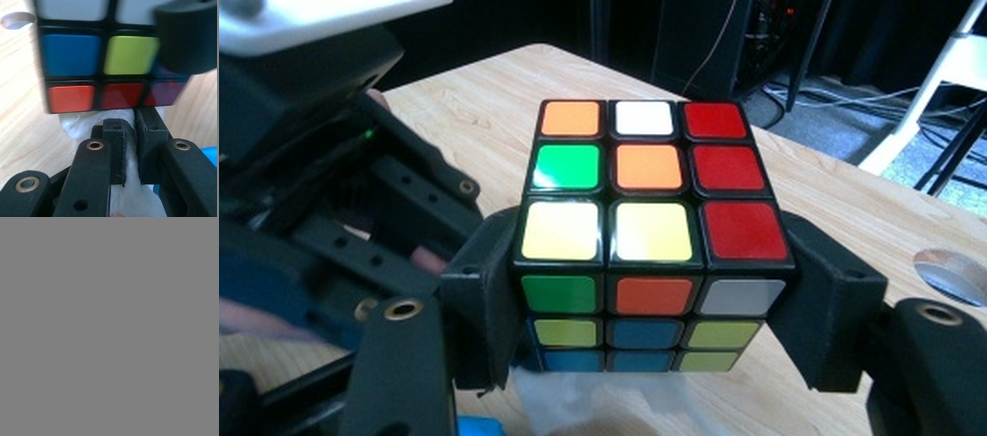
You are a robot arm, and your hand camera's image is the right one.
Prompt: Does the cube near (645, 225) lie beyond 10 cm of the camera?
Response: no

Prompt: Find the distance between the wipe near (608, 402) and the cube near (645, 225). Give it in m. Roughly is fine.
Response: 0.16 m

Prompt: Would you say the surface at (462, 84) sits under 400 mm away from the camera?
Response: no

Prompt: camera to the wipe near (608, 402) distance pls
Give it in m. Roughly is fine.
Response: 0.20 m

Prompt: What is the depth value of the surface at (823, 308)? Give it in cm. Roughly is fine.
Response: 7 cm

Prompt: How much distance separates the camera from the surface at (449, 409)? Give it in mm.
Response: 46 mm

